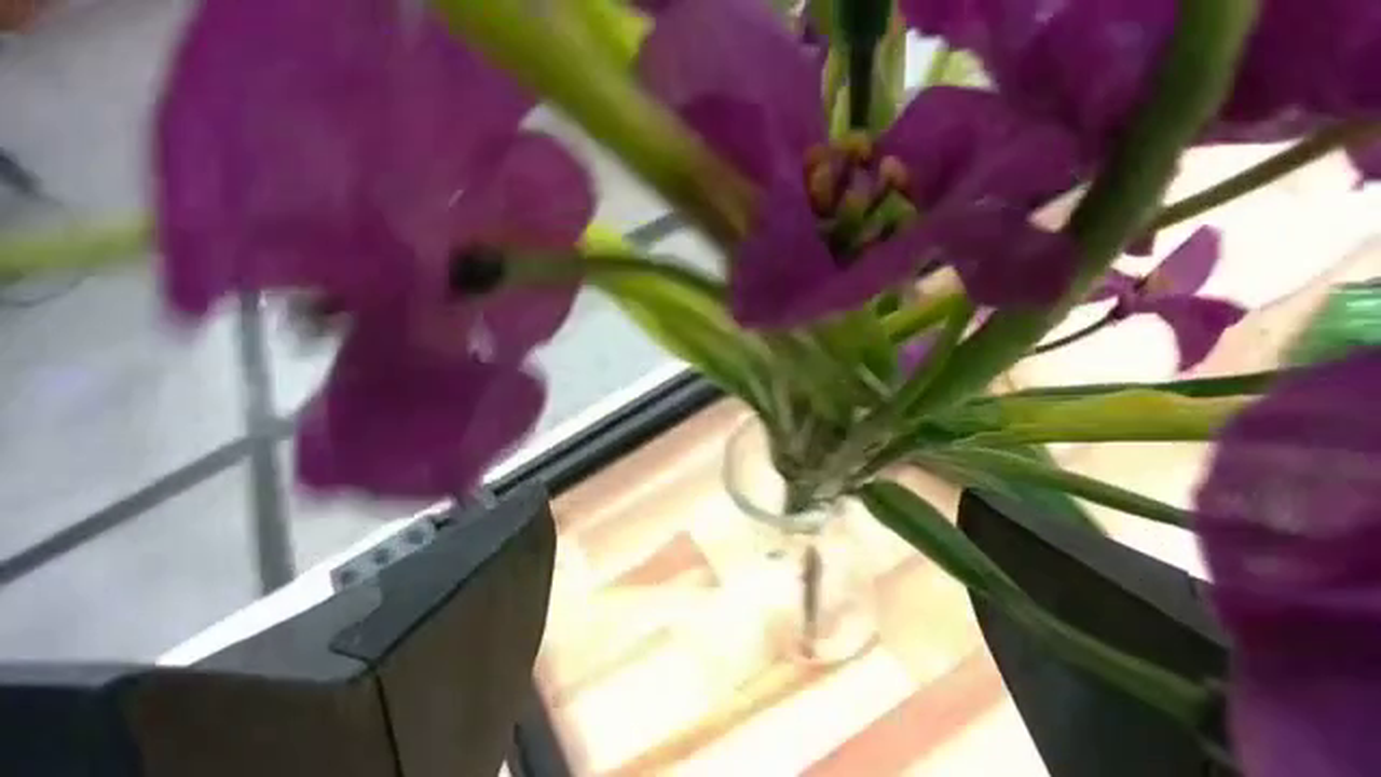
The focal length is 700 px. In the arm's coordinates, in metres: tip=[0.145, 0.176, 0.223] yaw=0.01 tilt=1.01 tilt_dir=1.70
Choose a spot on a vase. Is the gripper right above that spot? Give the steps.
Vase: at (812, 581)
Going straight down, the gripper lands at: (826, 773)
Gap right in the picture ≈ 0.002 m
Gap up in the picture ≈ 0.083 m
Picture right, in the arm's axes = (cos(yaw), sin(yaw)) = (cos(0.01), sin(0.01)) = (1.000, 0.010)
Picture up, in the arm's axes = (-sin(yaw), cos(yaw)) = (-0.010, 1.000)
Move = gap right × picture right + gap up × picture up = 0.002 × (1.000, 0.010) + 0.083 × (-0.010, 1.000) = (0.001, 0.083) m
Goal = tip + move = (0.145, 0.176) + (0.001, 0.083) = (0.146, 0.259) m
Distance to move = √(0.001² + 0.083²) = 0.083 m
Lined up (within 0.02 m)? 0.083 ≥ 0.02, so no
